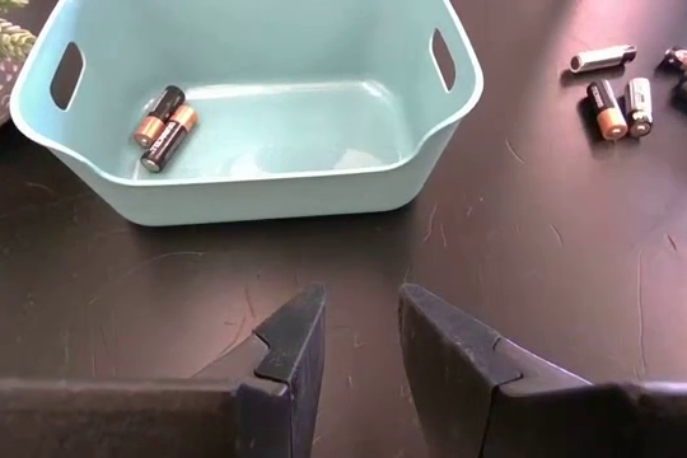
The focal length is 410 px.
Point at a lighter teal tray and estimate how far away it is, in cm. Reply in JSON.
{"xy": [309, 78], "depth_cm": 28.7}
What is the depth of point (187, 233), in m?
0.23
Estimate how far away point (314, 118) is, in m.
0.28
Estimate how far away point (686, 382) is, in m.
0.18
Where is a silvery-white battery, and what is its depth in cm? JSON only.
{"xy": [636, 90], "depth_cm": 28.4}
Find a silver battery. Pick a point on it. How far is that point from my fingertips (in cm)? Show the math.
Where the fingertips would meet: at (363, 305), depth: about 11.0 cm
Silver battery: at (615, 56), depth: about 31.0 cm
Ahead = object depth - fingertip depth = 31.0 - 11.0 = 20.0 cm
Right of the fingertips: about 21.0 cm
Down from the fingertips: about -15.3 cm
Straight-line distance = sqrt(ahead^2 + right^2 + down^2) = sqrt(20.0^2 + 21.0^2 + (-15.3)^2) = 32.8 cm
